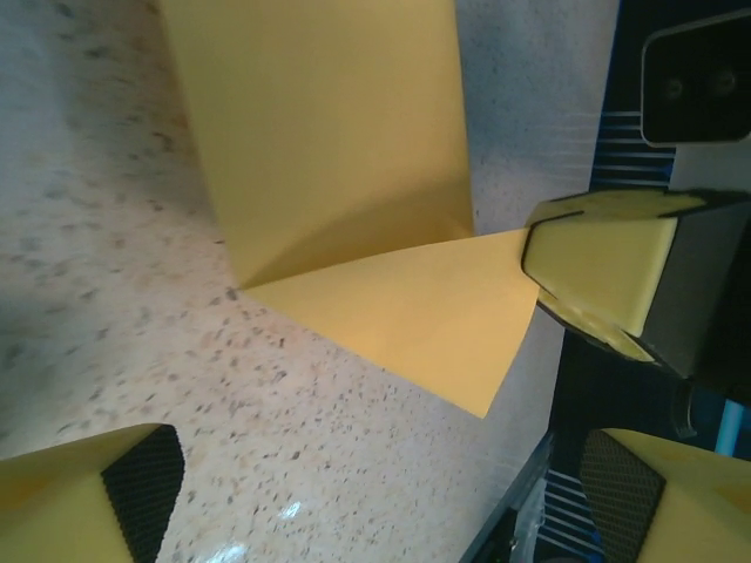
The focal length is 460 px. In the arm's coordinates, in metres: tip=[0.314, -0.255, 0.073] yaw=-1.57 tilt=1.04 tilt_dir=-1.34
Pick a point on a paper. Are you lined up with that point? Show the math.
Paper: at (277, 85)
Spot straight below the gripper: (187, 372)
Error right in the picture: about 0.014 m
Error up in the picture: about 0.074 m
Picture right, in the arm's axes = (cos(yaw), sin(yaw)) = (cos(-1.57), sin(-1.57)) = (0.001, -1.000)
Picture up, in the arm's axes = (-sin(yaw), cos(yaw)) = (1.000, 0.001)
Move = error right * picture right + error up * picture up = 0.014 * (0.001, -1.000) + 0.074 * (1.000, 0.001) = (0.074, -0.014) m
Goal = tip + move = (0.314, -0.255) + (0.074, -0.014) = (0.388, -0.269) m
Length of the move = sqrt(0.074^2 + (-0.014)^2) = 0.075 m
Lined up (within 0.02 m)? 0.075 >= 0.02, so no
